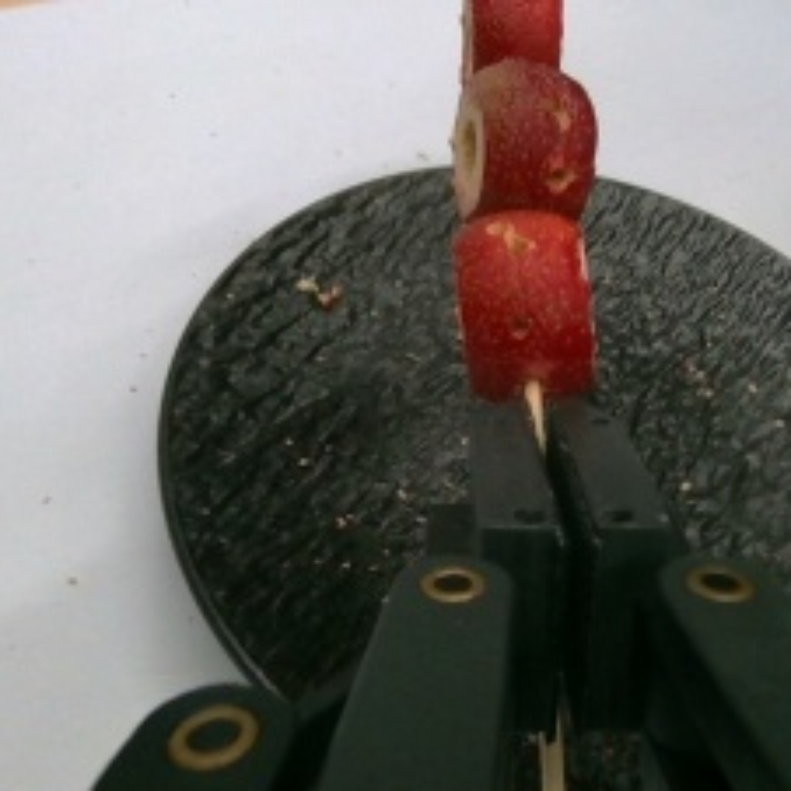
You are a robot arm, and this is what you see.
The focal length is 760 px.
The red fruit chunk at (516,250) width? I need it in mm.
Probably around 20 millimeters.
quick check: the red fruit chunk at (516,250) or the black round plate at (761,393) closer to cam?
Closer: the red fruit chunk
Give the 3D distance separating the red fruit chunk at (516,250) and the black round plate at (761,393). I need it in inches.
My estimate is 5.7 inches.
